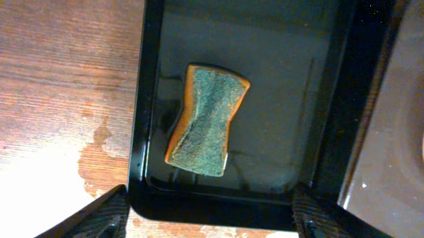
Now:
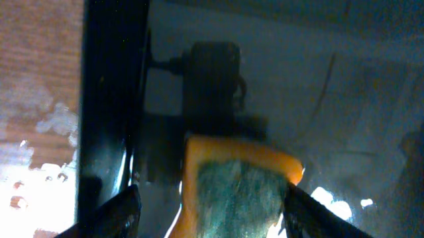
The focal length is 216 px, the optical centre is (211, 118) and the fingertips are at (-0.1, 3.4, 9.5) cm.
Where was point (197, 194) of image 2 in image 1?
[192, 85]
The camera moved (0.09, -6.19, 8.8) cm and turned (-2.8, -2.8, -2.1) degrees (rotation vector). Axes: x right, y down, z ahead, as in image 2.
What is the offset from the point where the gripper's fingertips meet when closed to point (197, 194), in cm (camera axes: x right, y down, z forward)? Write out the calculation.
In image 1: (192, 85)
Lens distortion: small
With the camera's turn undone = (192, 85) rotated by (2.8, 2.8, 2.1) degrees = (204, 74)
Parallax in y = 74 − 194 = -120 px
Pixels from centre = 74 − 118 = -44 px
Depth = (focal length × move down − pixels from centre × move ahead) ÷ parallax = (216 × (-6.19) − (-44) × 8.8) ÷ (-120) = (-1337.04 − (-387.2)) ÷ (-120) = -949.84 ÷ (-120) = 7.9 cm
Right of the camera = (x − centre x) × depth ÷ focal length = (197 − 211) × 7.9 ÷ 216 = -0.5 cm
Down from the camera = (y − centre y) × depth ÷ focal length = (194 − 118) × 7.9 ÷ 216 = 2.8 cm
From the fingertips = (right, down, depth) − fingertips = (-0.5, 2.8, 7.9) − (-0.1, 3.4, 9.5) = (-0.4, -0.6, -1.6) cm
Is that point where the fingertips would close? maybe
